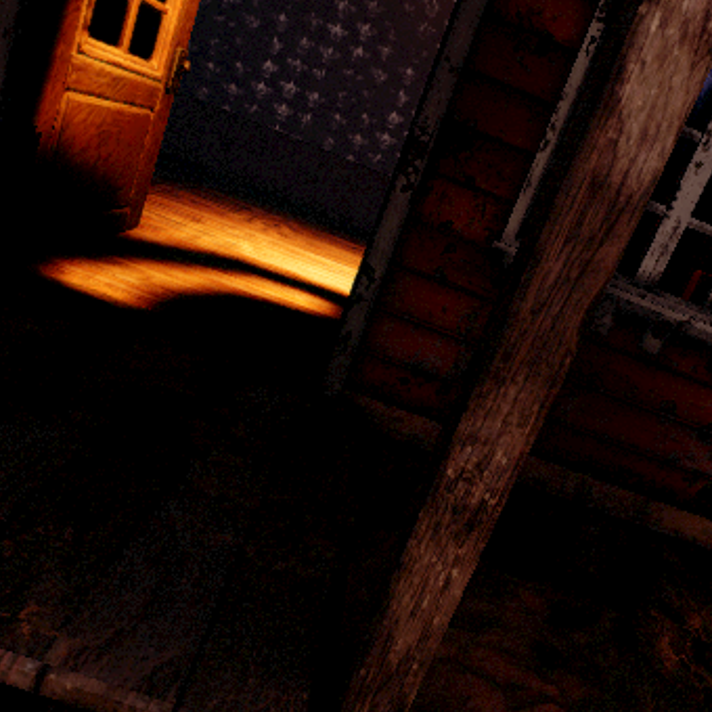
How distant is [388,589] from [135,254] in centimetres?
321

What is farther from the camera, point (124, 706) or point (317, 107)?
point (317, 107)

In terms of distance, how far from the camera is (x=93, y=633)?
4.46ft

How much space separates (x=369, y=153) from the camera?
10468 millimetres

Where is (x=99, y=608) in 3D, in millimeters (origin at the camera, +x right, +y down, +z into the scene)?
(-517, 518, 1425)

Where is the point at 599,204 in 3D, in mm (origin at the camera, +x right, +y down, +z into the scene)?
(405, -250, 1072)

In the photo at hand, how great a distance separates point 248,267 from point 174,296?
4.10 feet

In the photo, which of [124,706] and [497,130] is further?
[497,130]

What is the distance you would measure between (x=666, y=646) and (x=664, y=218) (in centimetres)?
184

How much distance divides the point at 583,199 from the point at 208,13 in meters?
10.5

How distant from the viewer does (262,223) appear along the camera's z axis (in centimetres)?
685

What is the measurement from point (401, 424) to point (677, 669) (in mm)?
1567

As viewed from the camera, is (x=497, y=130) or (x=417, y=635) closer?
(x=417, y=635)

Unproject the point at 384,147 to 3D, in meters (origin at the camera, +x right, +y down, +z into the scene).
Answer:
(0.49, -3.23, 10.42)

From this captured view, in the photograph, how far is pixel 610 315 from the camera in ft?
9.60

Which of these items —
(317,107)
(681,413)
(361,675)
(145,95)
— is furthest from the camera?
(317,107)

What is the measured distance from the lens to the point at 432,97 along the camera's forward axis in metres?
2.67

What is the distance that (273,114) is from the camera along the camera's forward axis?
34.2 feet

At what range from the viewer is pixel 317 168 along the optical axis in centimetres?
1055

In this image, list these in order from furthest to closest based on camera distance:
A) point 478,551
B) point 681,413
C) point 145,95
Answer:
point 145,95
point 681,413
point 478,551

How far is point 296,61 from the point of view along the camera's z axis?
1020 centimetres

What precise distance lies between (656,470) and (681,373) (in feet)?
1.65

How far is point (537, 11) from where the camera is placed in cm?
266
